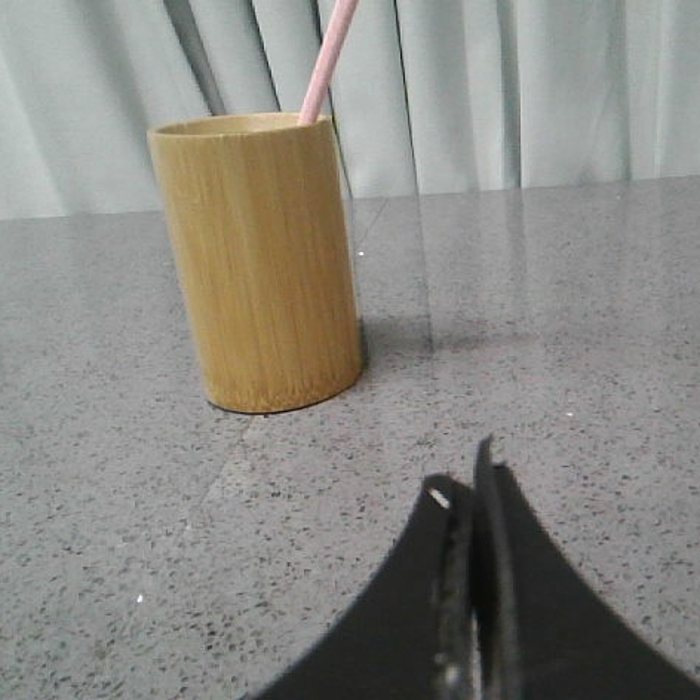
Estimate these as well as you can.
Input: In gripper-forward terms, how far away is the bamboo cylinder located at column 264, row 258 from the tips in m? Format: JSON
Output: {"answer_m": 0.213}
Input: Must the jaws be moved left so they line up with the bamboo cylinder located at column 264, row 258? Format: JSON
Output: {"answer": true}
